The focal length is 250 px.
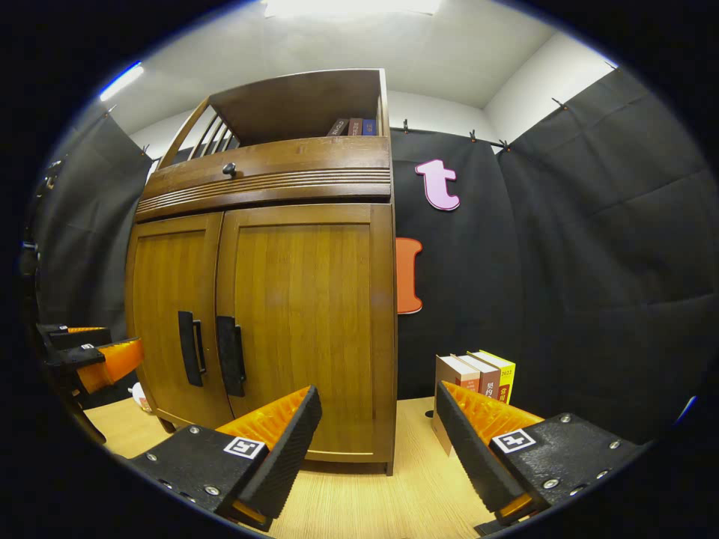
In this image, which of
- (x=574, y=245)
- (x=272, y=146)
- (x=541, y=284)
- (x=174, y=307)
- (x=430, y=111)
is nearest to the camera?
(x=174, y=307)

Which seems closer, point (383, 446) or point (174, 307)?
point (383, 446)

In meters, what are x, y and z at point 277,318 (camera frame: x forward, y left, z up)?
(0.347, 0.127, -0.085)

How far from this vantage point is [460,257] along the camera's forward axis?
92.4cm

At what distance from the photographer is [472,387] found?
37.4 centimetres

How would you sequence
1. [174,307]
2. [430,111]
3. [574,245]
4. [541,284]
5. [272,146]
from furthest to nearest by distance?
[430,111]
[541,284]
[574,245]
[272,146]
[174,307]

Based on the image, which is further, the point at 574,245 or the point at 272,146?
the point at 574,245

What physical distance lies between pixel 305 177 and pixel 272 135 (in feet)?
2.398

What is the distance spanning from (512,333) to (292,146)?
3.555ft

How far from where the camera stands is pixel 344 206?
0.364 metres

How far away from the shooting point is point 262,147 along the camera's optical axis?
1.311ft

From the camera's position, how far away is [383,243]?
0.351 meters

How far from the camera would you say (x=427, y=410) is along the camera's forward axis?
26.86 inches

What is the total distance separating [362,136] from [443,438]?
0.807 m

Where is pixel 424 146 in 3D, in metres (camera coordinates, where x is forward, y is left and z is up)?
(1.037, -0.318, 0.714)

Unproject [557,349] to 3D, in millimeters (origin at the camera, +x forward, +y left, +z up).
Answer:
(654, -779, -359)

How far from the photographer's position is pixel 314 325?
34.3 centimetres

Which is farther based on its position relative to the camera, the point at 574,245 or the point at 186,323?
the point at 574,245

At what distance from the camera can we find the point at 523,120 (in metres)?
1.128

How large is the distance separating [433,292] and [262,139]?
1.059 metres

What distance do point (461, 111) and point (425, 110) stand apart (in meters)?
0.369

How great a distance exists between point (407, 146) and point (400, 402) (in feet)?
4.287

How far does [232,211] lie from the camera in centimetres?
37.4
